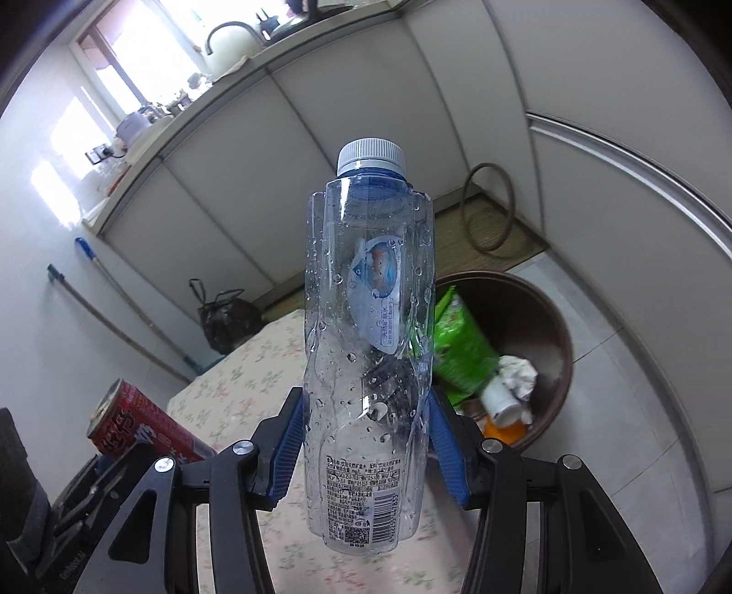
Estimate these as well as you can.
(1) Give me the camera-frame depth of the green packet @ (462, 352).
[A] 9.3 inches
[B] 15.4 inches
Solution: [B]
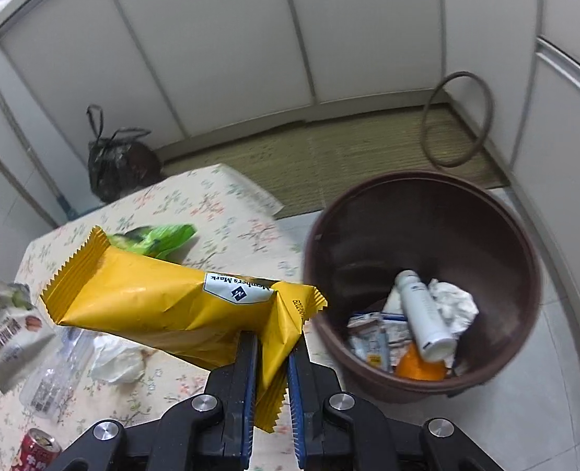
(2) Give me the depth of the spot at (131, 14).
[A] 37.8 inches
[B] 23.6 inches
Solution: [B]
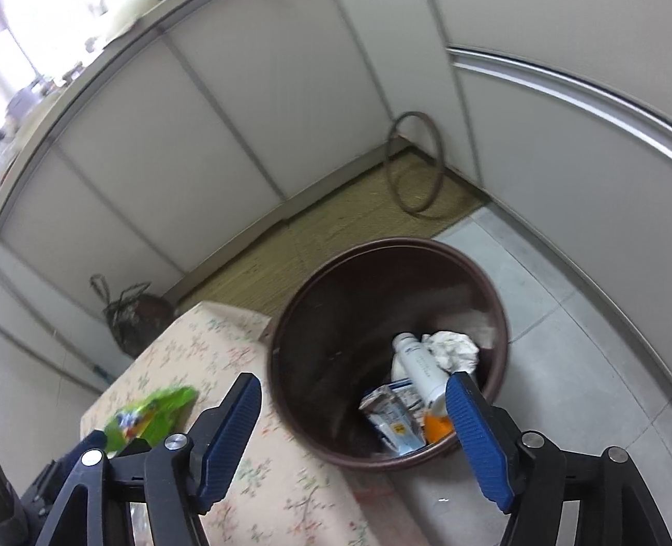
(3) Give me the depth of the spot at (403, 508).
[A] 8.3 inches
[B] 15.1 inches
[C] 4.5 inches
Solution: [B]
